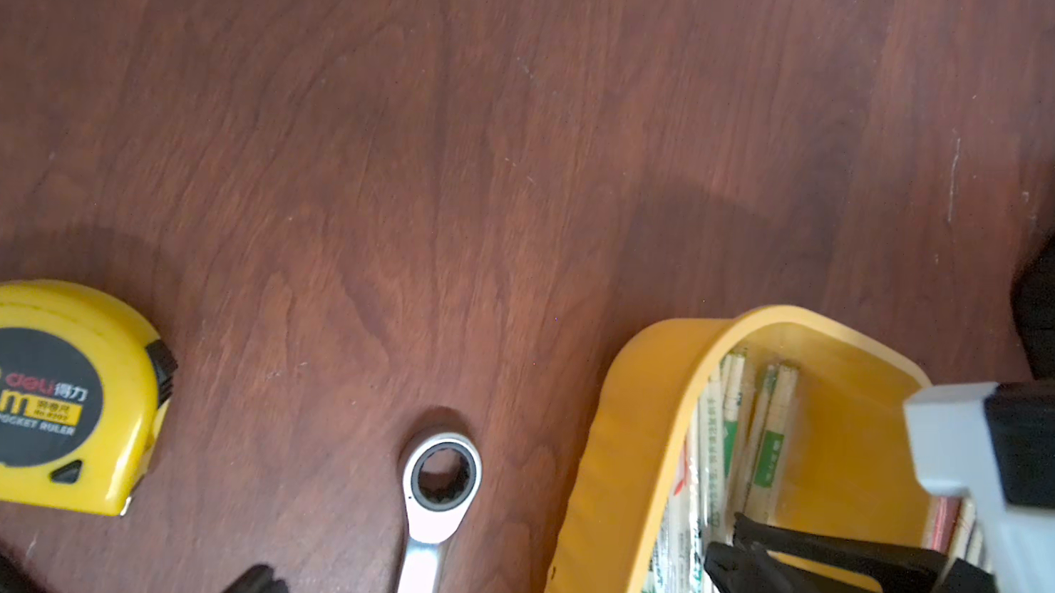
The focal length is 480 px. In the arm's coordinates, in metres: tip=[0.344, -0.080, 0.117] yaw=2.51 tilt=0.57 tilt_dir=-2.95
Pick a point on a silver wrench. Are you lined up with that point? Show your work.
Silver wrench: at (434, 506)
Going straight down, the gripper lands at: (416, 418)
Error right in the image ≈ 0.005 m
Error up in the image ≈ -0.030 m
Image right, in the arm's axes = (cos(yaw), sin(yaw)) = (cos(2.51), sin(2.51)) = (-0.807, 0.590)
Image up, in the arm's axes = (-sin(yaw), cos(yaw)) = (-0.590, -0.807)
Move = error right × image right + error up × image up = 0.005 × (-0.807, 0.590) + (-0.030) × (-0.590, -0.807) = (0.014, 0.027) m
New position = tip + move = (0.344, -0.080) + (0.014, 0.027) = (0.358, -0.053) m
Length of the move = √(0.014² + 0.027²) = 0.030 m
Lined up (within 0.02 m)? 0.030 ≥ 0.02, so no
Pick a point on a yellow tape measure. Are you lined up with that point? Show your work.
Yellow tape measure: at (13, 398)
Going straight down, the gripper lands at: (416, 418)
Error right in the image ≈ -0.107 m
Error up in the image ≈ 0.024 m
Image right, in the arm's axes = (cos(yaw), sin(yaw)) = (cos(2.51), sin(2.51)) = (-0.807, 0.590)
Image up, in the arm's axes = (-sin(yaw), cos(yaw)) = (-0.590, -0.807)
Move = error right × image right + error up × image up = -0.107 × (-0.807, 0.590) + 0.024 × (-0.590, -0.807) = (0.072, -0.082) m
New position = tip + move = (0.344, -0.080) + (0.072, -0.082) = (0.416, -0.162) m
Length of the move = √(0.072² + (-0.082)²) = 0.109 m
Lined up (within 0.02 m)? 0.109 ≥ 0.02, so no
